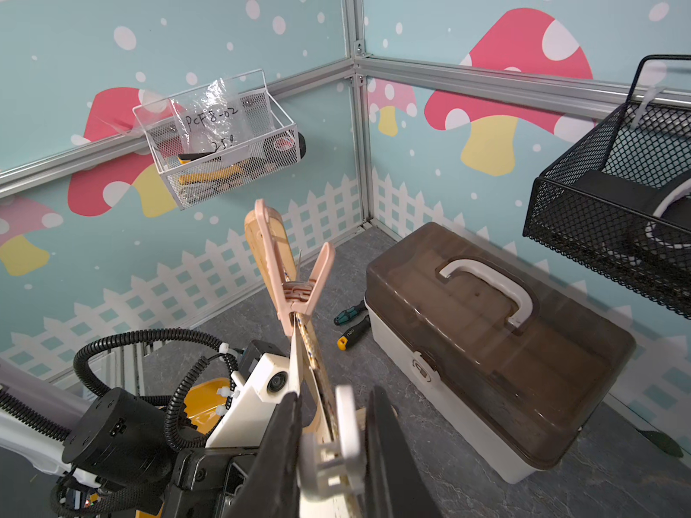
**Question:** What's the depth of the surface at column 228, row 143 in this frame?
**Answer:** 20.9 in

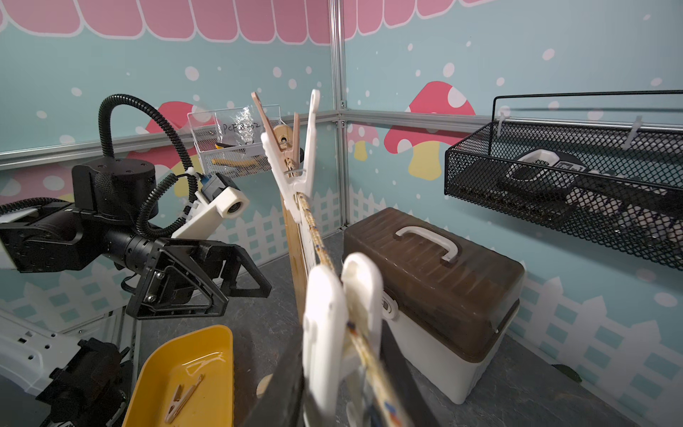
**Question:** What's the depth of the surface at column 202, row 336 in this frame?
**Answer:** 20.6 in

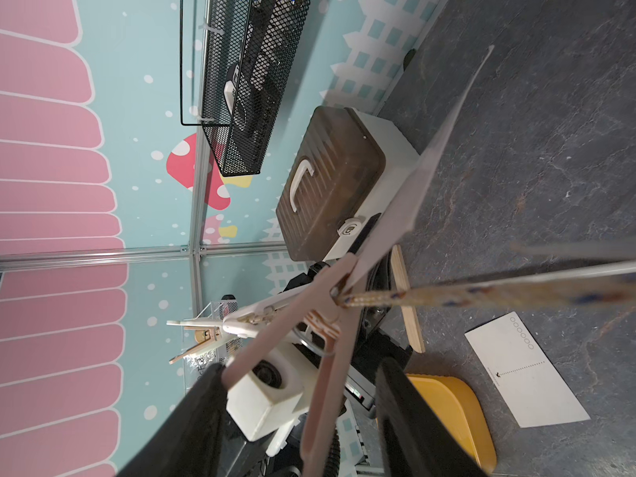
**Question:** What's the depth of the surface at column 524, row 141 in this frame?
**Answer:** 17.2 in

